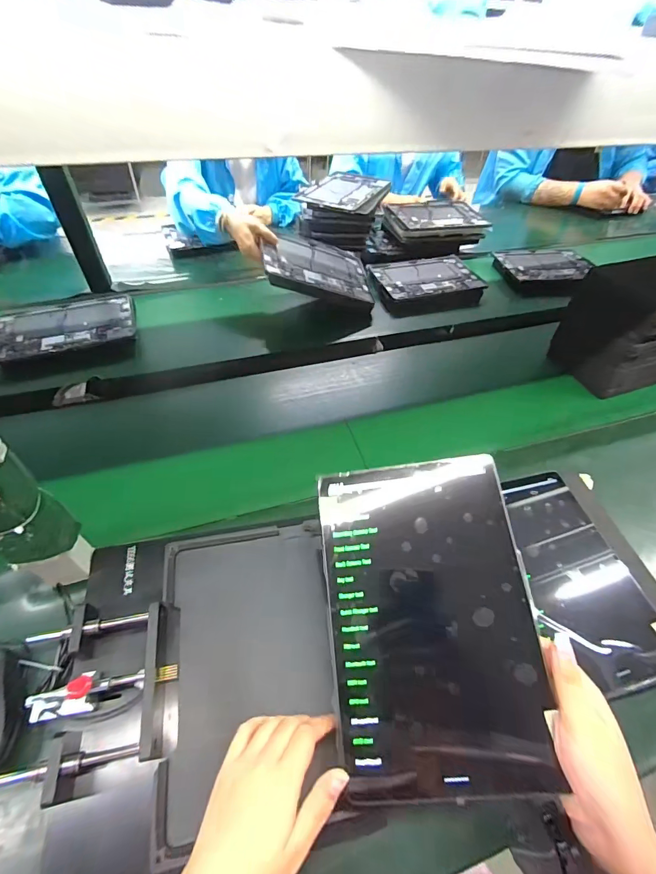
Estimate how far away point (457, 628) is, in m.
0.324
